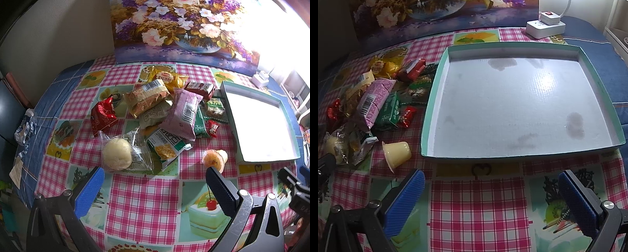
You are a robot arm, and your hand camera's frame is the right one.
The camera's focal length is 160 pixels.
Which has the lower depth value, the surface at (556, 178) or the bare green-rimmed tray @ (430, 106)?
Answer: The surface at (556, 178) is closer.
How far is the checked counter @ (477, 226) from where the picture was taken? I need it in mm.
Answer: Its depth is about 166 mm.
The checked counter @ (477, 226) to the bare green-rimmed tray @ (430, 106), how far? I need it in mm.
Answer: About 178 mm.
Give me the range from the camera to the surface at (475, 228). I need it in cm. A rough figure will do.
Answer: 16 cm or so.
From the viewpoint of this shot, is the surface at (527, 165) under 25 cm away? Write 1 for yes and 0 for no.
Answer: 1
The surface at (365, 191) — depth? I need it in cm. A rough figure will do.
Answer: Around 21 cm.
